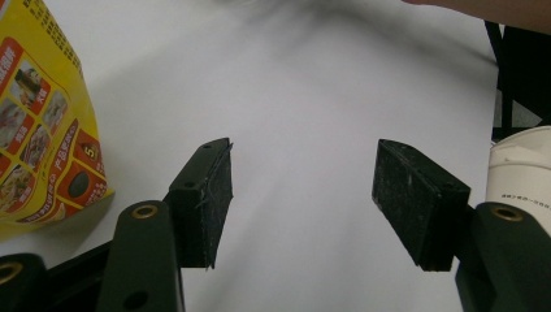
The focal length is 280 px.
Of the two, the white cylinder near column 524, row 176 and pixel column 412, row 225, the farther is the white cylinder near column 524, row 176.
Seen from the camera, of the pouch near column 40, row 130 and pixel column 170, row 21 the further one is pixel column 170, row 21.
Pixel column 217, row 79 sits 224 mm from the camera.
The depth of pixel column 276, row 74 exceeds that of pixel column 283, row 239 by 64 mm.
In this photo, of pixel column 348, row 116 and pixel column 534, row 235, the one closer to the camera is pixel column 534, row 235.
